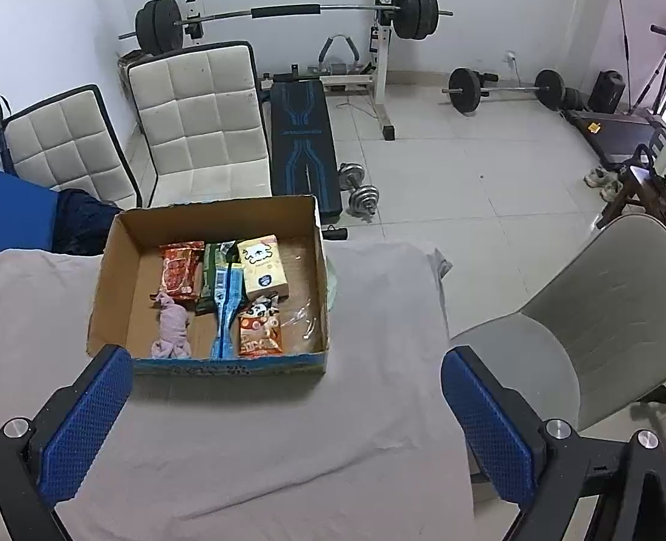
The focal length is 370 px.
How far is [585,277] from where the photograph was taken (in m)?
0.734

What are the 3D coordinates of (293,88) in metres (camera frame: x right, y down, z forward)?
(-0.190, -0.956, 1.794)

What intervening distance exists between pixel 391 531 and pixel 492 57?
2.611 metres

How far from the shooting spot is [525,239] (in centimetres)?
156.3

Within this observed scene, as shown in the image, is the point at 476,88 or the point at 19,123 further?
the point at 476,88

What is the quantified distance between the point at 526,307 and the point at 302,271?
64.3 centimetres

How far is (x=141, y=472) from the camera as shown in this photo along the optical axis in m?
0.424

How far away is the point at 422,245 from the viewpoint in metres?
0.657

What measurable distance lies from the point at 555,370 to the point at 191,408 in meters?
0.835

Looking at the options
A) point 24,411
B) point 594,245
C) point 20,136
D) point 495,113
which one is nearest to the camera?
point 24,411

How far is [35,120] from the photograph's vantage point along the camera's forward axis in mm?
784

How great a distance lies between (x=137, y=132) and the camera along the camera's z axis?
1866mm

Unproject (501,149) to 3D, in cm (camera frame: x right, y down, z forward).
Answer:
(98.7, -66.5, 190.8)

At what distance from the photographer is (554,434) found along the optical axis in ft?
0.235

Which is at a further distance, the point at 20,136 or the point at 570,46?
the point at 570,46

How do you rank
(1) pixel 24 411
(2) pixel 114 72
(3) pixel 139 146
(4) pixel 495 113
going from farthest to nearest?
(4) pixel 495 113 > (3) pixel 139 146 > (2) pixel 114 72 > (1) pixel 24 411

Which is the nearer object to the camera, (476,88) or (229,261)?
(229,261)

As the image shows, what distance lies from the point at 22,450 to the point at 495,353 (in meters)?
0.920

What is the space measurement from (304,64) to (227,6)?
0.581 m

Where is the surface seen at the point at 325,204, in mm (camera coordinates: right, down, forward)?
(-30, -269, 1500)

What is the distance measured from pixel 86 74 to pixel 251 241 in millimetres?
1451

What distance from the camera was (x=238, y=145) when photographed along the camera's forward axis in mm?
1126

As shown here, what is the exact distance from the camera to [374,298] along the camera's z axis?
1.950 feet
